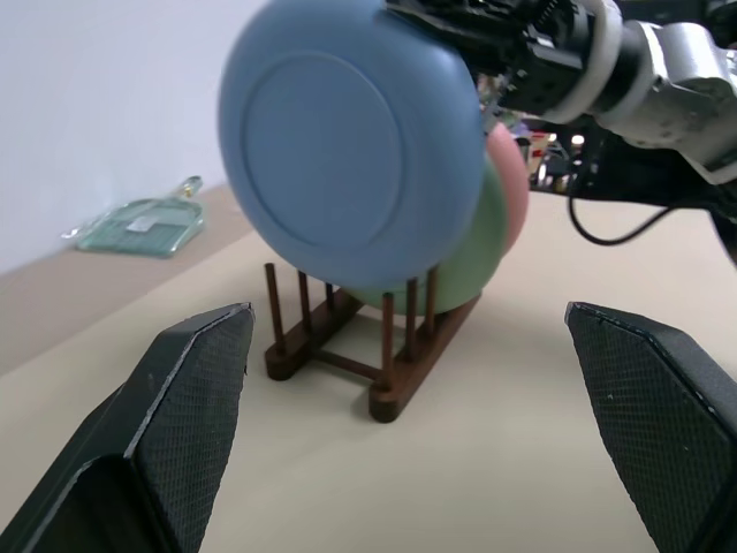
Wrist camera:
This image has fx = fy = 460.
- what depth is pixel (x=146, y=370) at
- 0.068 metres
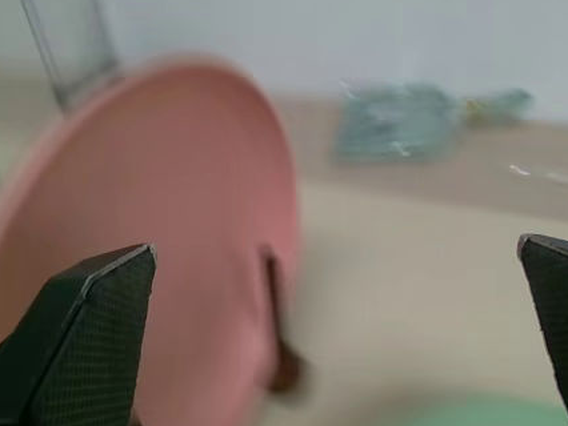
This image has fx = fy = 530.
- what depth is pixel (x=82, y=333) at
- 0.069 metres
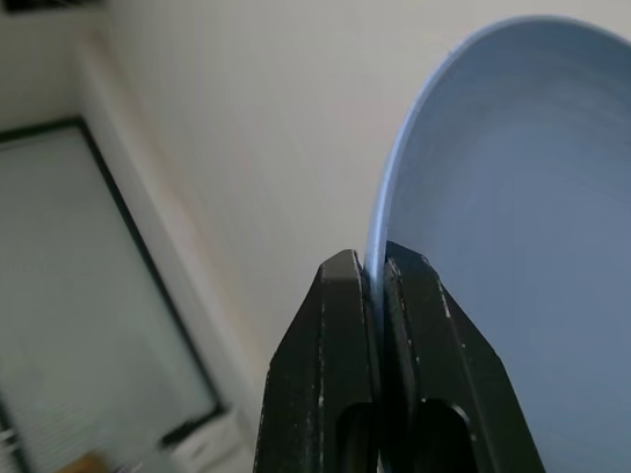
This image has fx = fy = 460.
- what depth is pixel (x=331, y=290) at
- 0.074 metres
